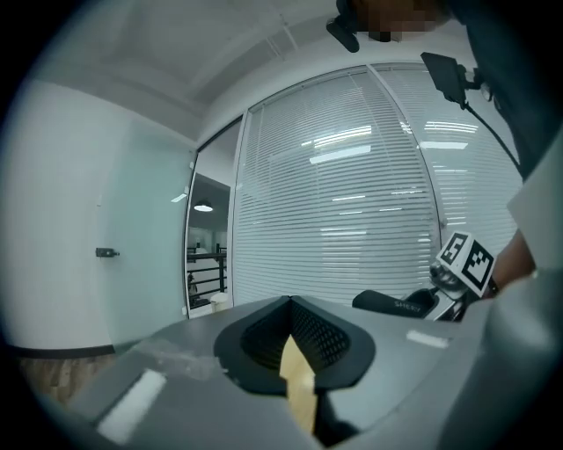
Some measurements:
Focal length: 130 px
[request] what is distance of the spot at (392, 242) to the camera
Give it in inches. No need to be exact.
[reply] 18 in or so.
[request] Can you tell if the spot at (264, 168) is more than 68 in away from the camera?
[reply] Nope
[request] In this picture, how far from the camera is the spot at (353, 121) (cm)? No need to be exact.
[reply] Approximately 57 cm.
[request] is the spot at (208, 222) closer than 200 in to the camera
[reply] Yep
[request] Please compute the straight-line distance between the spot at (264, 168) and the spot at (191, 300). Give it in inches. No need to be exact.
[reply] Around 74 in.
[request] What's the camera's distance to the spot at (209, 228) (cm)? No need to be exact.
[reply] Around 213 cm.
